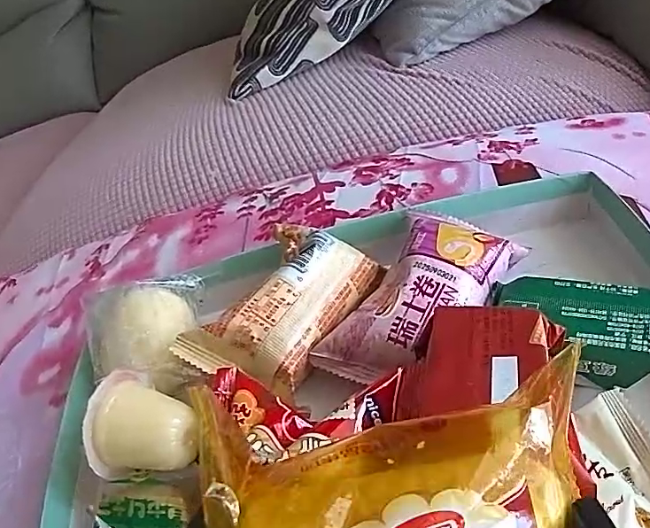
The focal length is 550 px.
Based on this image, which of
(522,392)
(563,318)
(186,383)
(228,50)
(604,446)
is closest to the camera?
(522,392)

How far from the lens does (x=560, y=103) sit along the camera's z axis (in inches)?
16.42

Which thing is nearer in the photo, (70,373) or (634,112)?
(70,373)

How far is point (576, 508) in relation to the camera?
0.306 ft

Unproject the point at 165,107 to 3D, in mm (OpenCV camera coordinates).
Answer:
(-190, -188, 608)

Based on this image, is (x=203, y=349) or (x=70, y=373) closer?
(x=203, y=349)

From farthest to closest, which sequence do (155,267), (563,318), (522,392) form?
(155,267), (563,318), (522,392)

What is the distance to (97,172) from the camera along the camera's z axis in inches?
20.93

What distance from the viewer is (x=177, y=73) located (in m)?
0.754

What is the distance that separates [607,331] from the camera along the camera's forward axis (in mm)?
187

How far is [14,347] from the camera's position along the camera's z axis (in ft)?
1.136

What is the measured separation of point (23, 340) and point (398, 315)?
0.931ft

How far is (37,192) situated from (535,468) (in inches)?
24.98

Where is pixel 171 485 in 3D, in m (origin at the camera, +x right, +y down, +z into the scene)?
(-0.062, 0.083, 0.194)

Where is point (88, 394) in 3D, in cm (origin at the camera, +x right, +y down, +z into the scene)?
(-12.4, 6.3, 25.9)

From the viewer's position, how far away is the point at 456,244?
0.239 m

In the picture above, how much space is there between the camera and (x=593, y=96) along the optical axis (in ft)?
1.373

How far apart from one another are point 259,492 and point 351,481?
0.75 inches

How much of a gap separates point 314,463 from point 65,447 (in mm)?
176

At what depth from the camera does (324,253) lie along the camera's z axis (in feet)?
0.799

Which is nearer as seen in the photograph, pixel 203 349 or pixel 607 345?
pixel 607 345

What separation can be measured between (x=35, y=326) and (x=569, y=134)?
1.325 ft

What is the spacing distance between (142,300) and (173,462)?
8.5 centimetres
